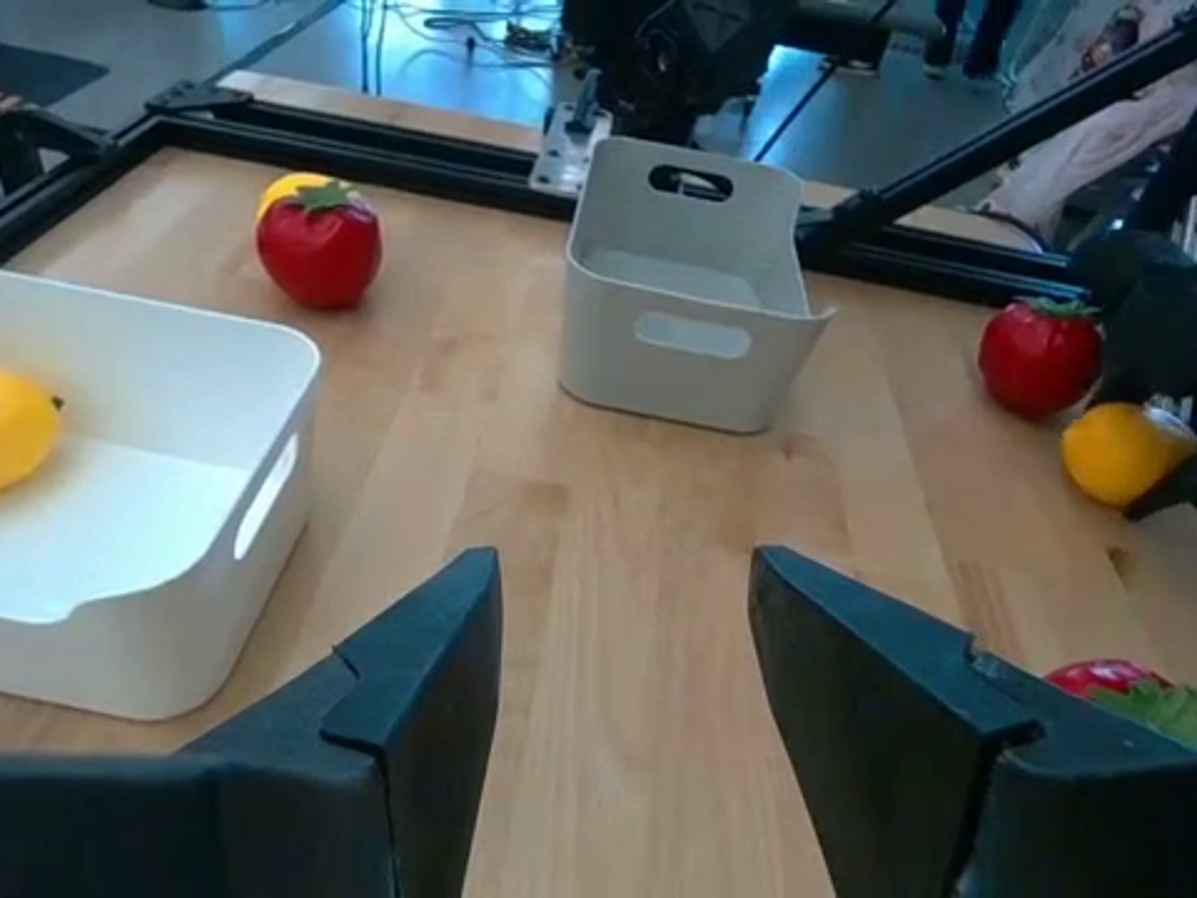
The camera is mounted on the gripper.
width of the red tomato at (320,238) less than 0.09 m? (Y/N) Y
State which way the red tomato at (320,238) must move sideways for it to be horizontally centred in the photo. right
